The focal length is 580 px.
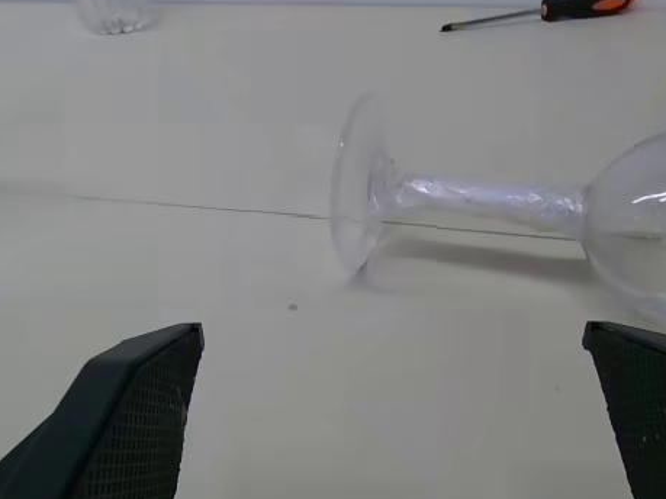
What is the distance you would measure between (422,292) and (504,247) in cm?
4.7

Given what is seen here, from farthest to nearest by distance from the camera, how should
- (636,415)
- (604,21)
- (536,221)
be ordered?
(604,21), (536,221), (636,415)

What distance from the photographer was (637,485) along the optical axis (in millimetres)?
83

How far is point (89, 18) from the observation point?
55.4 cm

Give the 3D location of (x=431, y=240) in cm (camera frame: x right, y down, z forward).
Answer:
(4.6, -0.4, 27.0)

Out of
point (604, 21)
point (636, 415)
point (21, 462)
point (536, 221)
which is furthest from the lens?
point (604, 21)

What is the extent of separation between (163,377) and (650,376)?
7.0 cm

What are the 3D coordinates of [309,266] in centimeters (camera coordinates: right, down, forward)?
(-1.1, 0.8, 26.2)

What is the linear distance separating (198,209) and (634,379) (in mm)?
254

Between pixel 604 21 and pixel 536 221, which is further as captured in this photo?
pixel 604 21

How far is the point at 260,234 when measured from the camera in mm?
285

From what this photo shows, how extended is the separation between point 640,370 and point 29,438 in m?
0.082

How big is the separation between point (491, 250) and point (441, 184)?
38mm

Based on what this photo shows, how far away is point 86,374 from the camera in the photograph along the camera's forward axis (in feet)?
0.236

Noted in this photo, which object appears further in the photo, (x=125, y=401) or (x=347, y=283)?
(x=347, y=283)

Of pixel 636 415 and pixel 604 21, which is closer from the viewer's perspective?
pixel 636 415

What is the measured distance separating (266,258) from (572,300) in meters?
0.133

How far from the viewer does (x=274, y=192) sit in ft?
1.034

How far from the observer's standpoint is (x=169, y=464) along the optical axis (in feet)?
0.266

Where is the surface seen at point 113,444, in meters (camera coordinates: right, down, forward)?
(-0.025, 0.022, 0.064)

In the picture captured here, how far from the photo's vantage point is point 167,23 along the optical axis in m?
0.584

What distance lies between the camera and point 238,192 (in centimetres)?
31.8

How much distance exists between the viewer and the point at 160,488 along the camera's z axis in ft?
0.253
